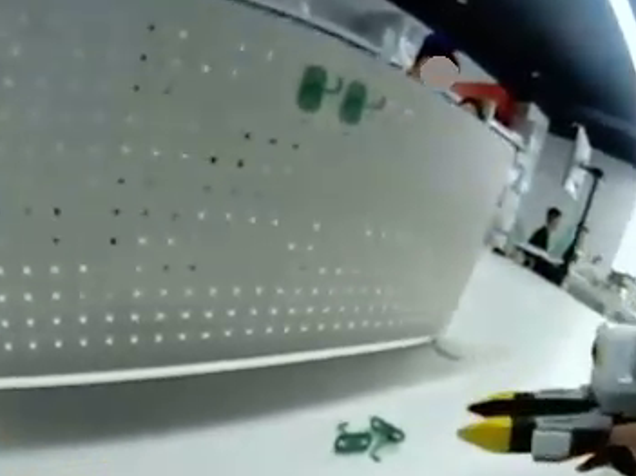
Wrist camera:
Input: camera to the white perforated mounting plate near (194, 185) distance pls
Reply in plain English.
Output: By my estimate, the white perforated mounting plate near (194, 185) is 32.2 cm from the camera.
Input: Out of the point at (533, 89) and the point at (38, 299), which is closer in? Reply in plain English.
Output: For the point at (533, 89) versus the point at (38, 299), closer to the camera is the point at (38, 299).
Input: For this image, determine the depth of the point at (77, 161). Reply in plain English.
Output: The point at (77, 161) lies at roughly 25.6 cm from the camera.
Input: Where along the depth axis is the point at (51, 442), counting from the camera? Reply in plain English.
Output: The camera sees the point at (51, 442) at a depth of 23.5 cm.
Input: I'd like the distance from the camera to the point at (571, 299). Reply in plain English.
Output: In this image, the depth of the point at (571, 299) is roughly 161.8 cm.
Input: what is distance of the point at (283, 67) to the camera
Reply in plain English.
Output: In this image, the depth of the point at (283, 67) is roughly 32.4 cm.
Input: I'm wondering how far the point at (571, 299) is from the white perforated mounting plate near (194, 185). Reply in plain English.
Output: The 3D distance between the white perforated mounting plate near (194, 185) and the point at (571, 299) comes to 191.9 cm.
